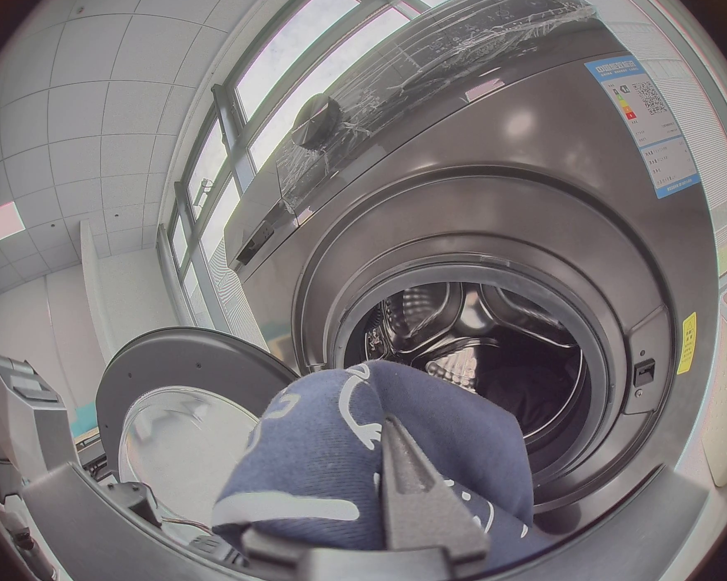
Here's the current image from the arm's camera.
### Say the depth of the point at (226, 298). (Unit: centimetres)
203.7 cm

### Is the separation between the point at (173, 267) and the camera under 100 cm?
no

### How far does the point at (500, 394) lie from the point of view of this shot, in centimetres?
31.2 cm

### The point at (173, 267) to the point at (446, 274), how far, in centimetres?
420.8 cm

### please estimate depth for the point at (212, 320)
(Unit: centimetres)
228.5 cm

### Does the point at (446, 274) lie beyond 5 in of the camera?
yes

